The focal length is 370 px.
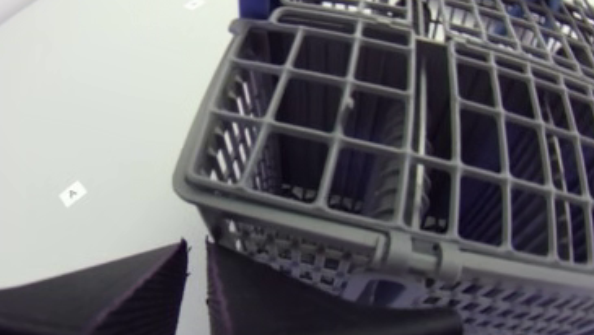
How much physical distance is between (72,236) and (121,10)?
0.273 metres

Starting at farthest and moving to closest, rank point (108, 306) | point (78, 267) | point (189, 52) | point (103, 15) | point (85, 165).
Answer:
point (103, 15) > point (189, 52) > point (85, 165) > point (78, 267) > point (108, 306)

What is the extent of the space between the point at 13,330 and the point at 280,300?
0.044m

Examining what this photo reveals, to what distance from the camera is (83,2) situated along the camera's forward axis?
370 millimetres

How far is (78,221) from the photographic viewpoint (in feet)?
0.669

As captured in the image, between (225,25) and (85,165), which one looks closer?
(85,165)

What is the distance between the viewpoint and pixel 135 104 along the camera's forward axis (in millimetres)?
262

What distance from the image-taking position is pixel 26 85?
0.931ft

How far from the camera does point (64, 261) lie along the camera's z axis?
0.188 m

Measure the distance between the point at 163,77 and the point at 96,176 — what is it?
0.102 metres

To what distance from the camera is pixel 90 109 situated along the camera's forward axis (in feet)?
0.855

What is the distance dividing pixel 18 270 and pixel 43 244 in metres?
0.026

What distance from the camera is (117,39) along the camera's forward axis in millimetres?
315

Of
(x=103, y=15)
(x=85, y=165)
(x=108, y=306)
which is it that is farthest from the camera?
(x=103, y=15)

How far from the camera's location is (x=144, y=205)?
212 millimetres

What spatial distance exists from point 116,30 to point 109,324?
35.9 cm

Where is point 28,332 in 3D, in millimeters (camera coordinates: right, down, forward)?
(-31, 21, 32)

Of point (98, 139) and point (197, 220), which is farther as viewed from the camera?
point (98, 139)

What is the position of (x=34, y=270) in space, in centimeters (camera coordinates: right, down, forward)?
(-16.0, 6.8, 18.2)

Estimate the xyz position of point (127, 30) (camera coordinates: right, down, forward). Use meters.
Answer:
(-0.166, -0.140, 0.324)

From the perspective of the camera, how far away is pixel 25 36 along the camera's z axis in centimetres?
33.7

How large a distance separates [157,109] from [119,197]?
0.078 meters

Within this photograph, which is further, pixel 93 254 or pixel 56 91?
pixel 56 91
